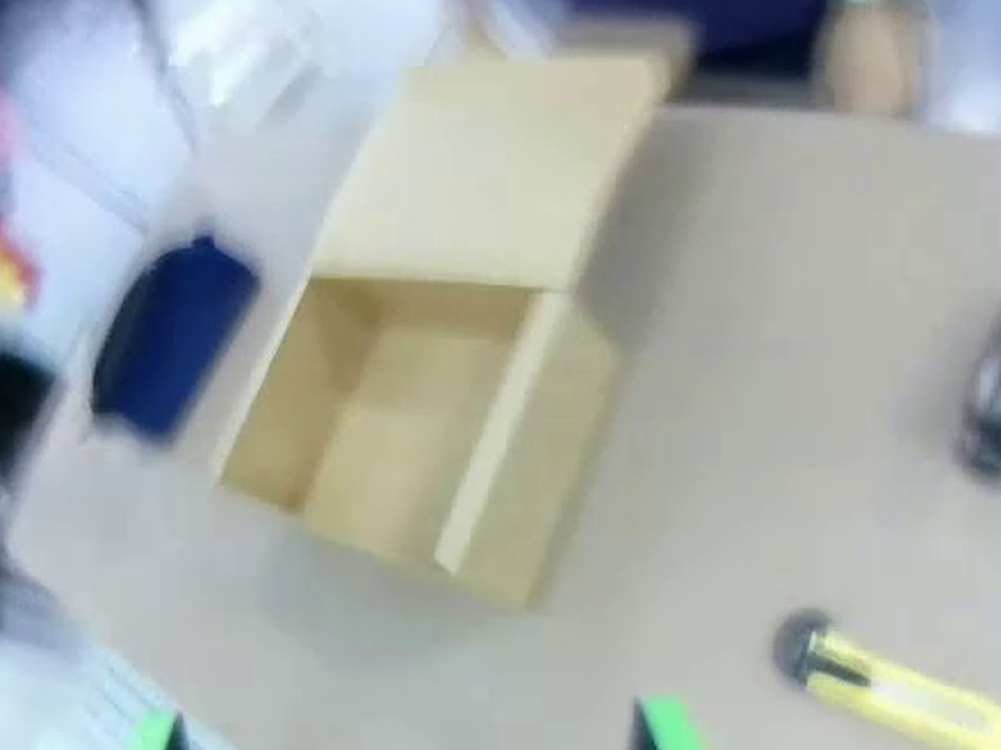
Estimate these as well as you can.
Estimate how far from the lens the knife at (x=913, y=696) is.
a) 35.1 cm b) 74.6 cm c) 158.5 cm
a)
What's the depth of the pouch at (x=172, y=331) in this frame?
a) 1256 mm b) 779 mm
b)
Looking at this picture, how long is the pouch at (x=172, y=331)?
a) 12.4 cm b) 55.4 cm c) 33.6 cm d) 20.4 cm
d)
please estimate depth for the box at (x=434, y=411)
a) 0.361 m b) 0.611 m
b)
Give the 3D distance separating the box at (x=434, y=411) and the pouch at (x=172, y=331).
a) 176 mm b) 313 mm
b)
